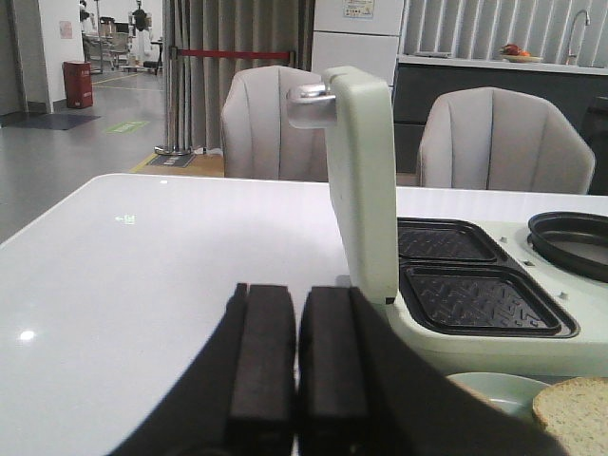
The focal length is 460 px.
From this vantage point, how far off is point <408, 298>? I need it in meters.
0.41 meters.

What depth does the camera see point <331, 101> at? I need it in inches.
14 inches.

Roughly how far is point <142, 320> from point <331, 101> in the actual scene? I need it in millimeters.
277 millimeters.

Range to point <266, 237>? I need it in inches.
26 inches.

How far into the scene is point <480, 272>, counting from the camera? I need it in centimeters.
46 centimeters.

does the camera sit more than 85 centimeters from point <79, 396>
No.

